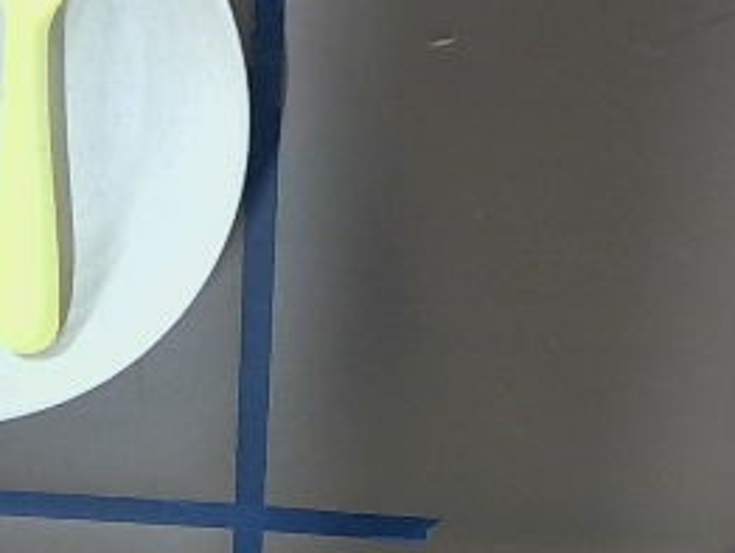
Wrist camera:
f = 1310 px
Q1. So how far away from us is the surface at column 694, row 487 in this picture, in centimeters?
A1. 43.1

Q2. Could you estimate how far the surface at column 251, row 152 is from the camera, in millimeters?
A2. 396

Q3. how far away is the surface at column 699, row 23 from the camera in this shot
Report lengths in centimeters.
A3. 37.5

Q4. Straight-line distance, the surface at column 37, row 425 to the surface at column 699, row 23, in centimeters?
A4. 24.4

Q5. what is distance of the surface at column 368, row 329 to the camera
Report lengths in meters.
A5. 0.414

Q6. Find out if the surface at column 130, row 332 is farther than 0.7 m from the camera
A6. nope

